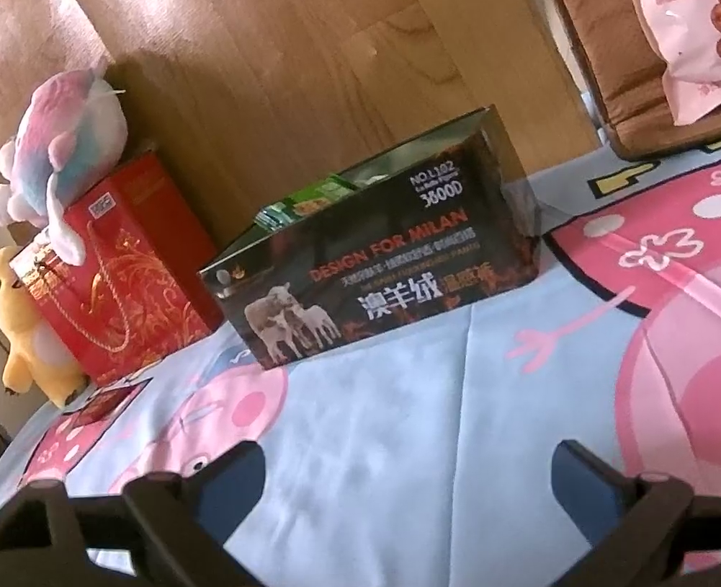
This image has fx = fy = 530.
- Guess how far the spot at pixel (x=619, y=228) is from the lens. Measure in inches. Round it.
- roughly 11 inches
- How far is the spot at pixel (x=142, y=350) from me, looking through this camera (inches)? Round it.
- roughly 22 inches
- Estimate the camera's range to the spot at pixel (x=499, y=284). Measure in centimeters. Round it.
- roughly 28 centimeters
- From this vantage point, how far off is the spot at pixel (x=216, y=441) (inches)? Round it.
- roughly 12 inches
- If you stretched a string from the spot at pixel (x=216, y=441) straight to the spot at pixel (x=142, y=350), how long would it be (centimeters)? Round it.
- roughly 29 centimeters
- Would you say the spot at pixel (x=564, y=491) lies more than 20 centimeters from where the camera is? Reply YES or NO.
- NO
